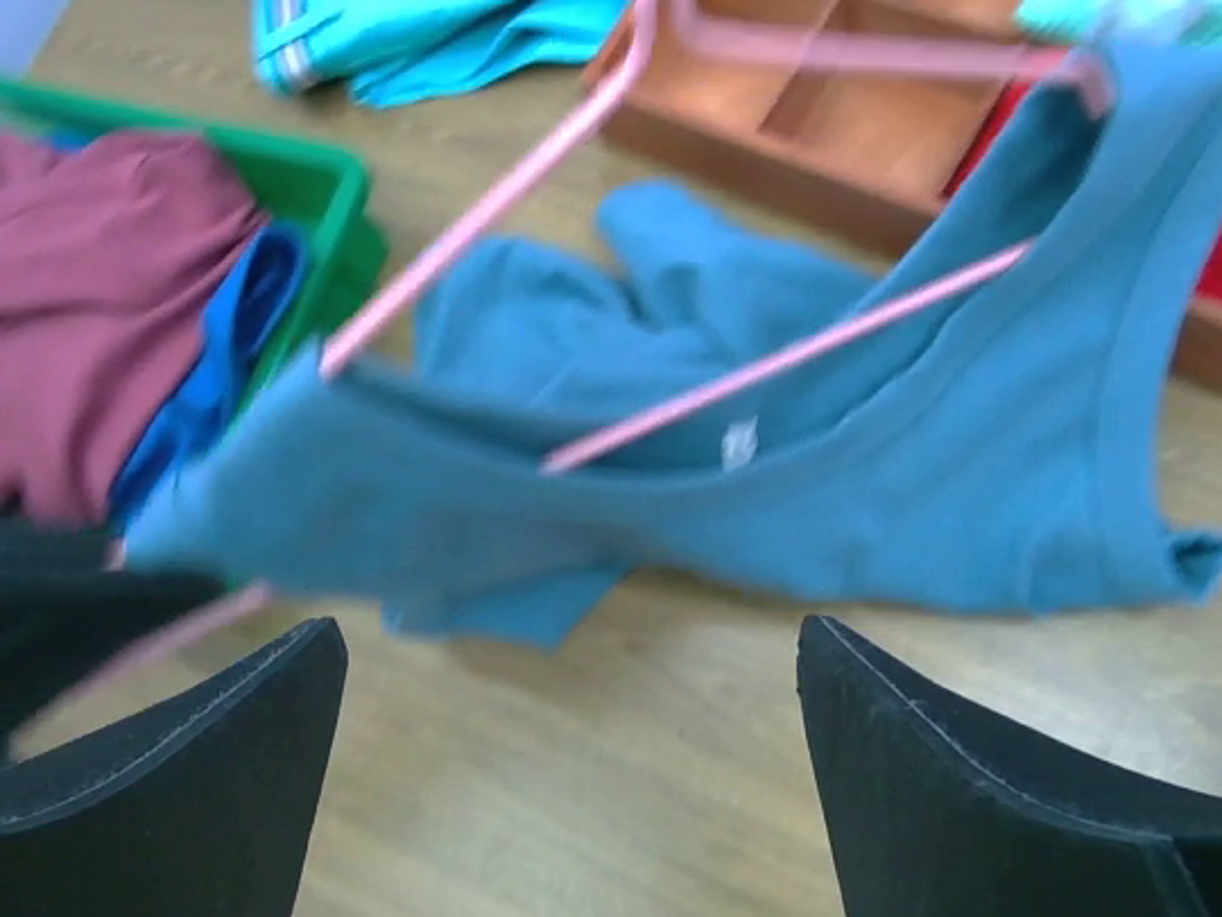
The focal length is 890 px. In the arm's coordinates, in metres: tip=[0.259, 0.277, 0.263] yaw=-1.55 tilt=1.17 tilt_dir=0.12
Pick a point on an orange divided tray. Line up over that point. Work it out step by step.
Orange divided tray: at (836, 136)
Going straight down, the gripper lands at: (716, 725)
Error right in the image ≈ 0.071 m
Error up in the image ≈ 0.276 m
Image right, in the arm's axes = (cos(yaw), sin(yaw)) = (cos(-1.55), sin(-1.55)) = (0.021, -1.000)
Image up, in the arm's axes = (-sin(yaw), cos(yaw)) = (1.000, 0.021)
Move = error right × image right + error up × image up = 0.071 × (0.021, -1.000) + 0.276 × (1.000, 0.021) = (0.277, -0.065) m
Target = tip + move = (0.259, 0.277) + (0.277, -0.065) = (0.536, 0.212) m
Length of the move = √(0.277² + (-0.065)²) = 0.285 m
Lined up to begin with (within 0.02 m)? 0.285 ≥ 0.02, so no
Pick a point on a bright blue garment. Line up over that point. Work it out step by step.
Bright blue garment: at (247, 306)
Going straight down, the gripper lands at: (716, 725)
Error right in the image ≈ -0.189 m
Error up in the image ≈ 0.178 m
Image right, in the arm's axes = (cos(yaw), sin(yaw)) = (cos(-1.55), sin(-1.55)) = (0.021, -1.000)
Image up, in the arm's axes = (-sin(yaw), cos(yaw)) = (1.000, 0.021)
Move = error right × image right + error up × image up = -0.189 × (0.021, -1.000) + 0.178 × (1.000, 0.021) = (0.174, 0.193) m
Target = tip + move = (0.259, 0.277) + (0.174, 0.193) = (0.433, 0.470) m
Length of the move = √(0.174² + 0.193²) = 0.260 m
Lined up to begin with (within 0.02 m)? 0.260 ≥ 0.02, so no
